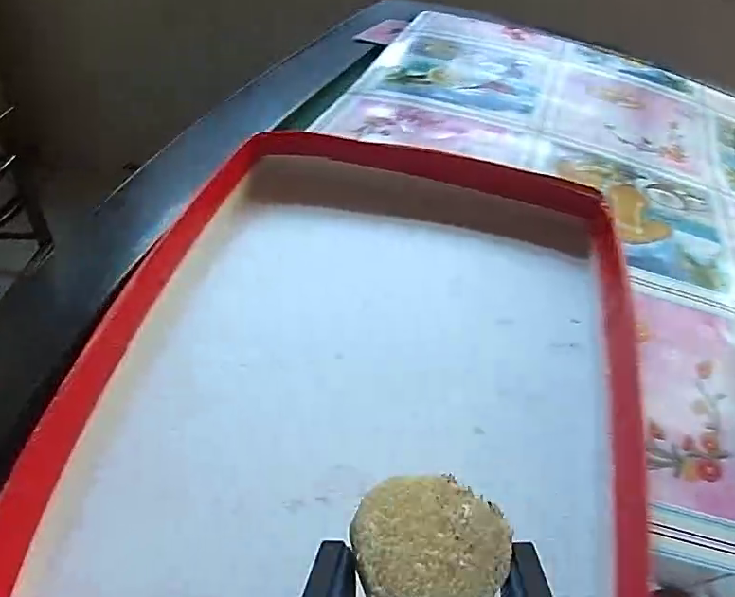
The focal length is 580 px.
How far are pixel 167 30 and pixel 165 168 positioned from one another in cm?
130.6

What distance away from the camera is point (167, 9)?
4.452 feet

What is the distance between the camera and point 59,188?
5.685 feet

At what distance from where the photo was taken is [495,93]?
453 mm

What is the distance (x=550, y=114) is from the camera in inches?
17.18

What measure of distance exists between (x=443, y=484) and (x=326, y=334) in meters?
0.140

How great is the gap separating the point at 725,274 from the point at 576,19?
1063 mm

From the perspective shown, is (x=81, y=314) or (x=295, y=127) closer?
(x=81, y=314)

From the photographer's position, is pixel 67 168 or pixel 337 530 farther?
pixel 67 168

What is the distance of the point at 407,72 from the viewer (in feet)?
1.556

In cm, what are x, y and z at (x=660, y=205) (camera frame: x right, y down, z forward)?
(19.1, -6.8, 35.1)

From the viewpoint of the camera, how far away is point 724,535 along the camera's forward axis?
182 millimetres

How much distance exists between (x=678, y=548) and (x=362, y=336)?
154 mm

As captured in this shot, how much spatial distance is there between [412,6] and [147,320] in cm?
55.2

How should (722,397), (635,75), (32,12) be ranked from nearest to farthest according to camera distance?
(722,397), (635,75), (32,12)

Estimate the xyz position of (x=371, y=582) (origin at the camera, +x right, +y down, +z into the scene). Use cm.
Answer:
(0.0, 5.3, 10.1)

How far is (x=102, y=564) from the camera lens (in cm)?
16.8

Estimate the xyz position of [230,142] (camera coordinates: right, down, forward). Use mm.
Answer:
(-91, -105, 372)

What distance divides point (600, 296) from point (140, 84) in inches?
63.25

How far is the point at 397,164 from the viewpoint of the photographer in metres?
0.319

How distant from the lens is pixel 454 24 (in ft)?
1.818

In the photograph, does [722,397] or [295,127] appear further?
[295,127]

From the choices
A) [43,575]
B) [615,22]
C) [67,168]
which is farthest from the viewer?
[67,168]
